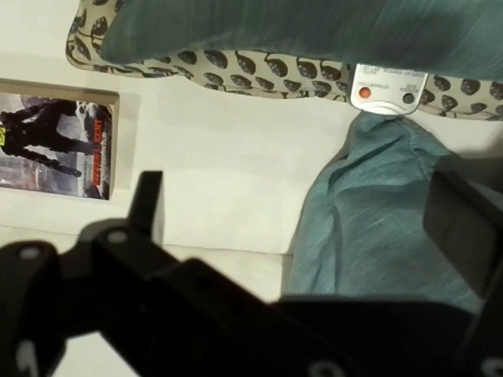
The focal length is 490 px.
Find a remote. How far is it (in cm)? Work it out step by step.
Location: (389, 89)
Endpoints: (351, 87), (420, 95)
Size in pixels = √((420 - 351)² + (95 - 87)²) = 69 px
True size ≈ 4.5 cm
Distance = focal length × true size / size in pixels = 490 × 4.5 / 69 = 32.0 cm
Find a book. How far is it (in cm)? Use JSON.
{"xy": [24, 139], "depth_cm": 47.0}
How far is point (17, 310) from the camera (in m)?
0.090
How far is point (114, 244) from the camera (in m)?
0.112
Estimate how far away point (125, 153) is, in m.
0.504
